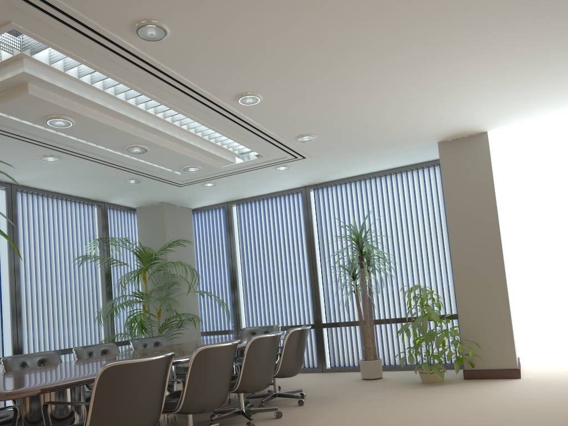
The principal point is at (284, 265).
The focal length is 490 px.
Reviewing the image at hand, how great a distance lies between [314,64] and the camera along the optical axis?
399cm

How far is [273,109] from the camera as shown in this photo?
4.83 m

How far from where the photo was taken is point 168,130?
4.98 m

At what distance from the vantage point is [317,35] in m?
3.57

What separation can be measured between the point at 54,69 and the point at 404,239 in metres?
5.30

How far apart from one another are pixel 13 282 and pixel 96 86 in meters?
3.44

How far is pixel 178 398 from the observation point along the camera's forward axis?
13.7 ft

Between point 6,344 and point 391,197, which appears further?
point 391,197

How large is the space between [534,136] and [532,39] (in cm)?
291

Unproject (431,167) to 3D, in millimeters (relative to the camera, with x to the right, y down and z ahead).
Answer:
(2206, -1451, 7299)

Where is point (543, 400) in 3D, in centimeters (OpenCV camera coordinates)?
(245, 128, 462)

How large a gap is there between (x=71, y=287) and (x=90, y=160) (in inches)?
92.6

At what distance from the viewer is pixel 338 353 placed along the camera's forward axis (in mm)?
7863

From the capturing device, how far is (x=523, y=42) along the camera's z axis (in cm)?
394

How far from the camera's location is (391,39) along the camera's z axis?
371cm

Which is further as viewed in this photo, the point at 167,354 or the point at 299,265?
the point at 299,265

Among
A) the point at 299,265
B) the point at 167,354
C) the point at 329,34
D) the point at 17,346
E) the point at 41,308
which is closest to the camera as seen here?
the point at 167,354

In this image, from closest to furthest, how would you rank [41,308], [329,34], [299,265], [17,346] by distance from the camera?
[329,34]
[17,346]
[41,308]
[299,265]

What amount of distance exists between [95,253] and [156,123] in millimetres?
3699

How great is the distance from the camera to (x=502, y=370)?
5902 mm

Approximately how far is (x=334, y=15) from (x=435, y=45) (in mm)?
1000

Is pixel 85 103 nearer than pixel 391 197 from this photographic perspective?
Yes

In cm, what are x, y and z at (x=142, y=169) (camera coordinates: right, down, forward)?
(-185, -124, 637)
